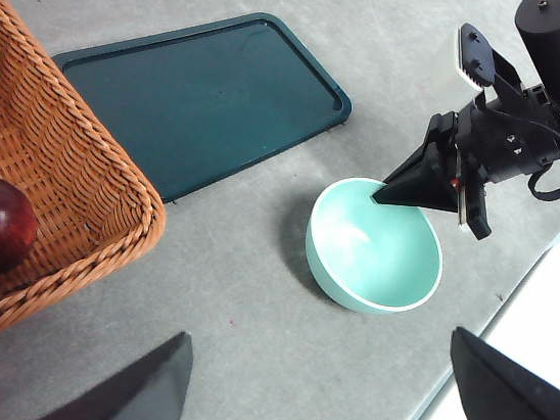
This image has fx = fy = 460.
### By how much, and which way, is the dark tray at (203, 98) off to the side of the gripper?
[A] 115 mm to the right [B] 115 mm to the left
B

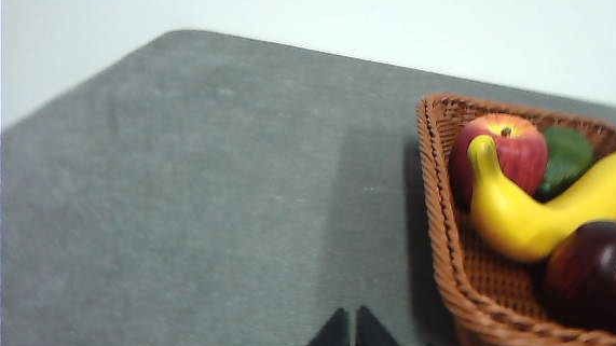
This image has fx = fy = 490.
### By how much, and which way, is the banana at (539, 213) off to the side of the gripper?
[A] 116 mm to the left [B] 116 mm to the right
B

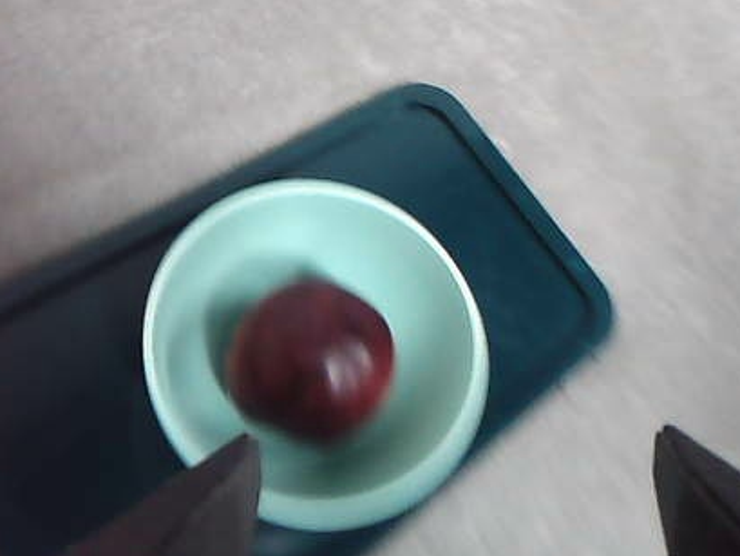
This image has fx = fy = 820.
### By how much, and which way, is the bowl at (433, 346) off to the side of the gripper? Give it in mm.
12 mm to the left.

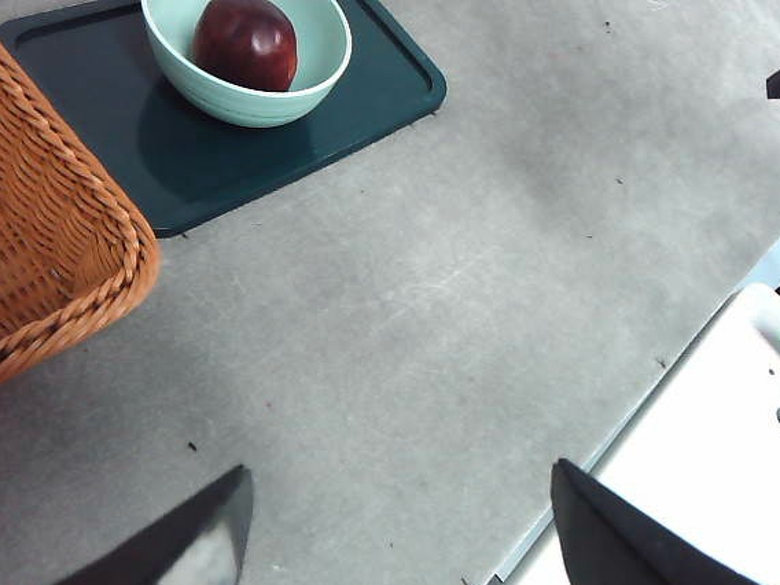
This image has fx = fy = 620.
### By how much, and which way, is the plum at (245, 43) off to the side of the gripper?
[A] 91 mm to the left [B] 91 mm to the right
A

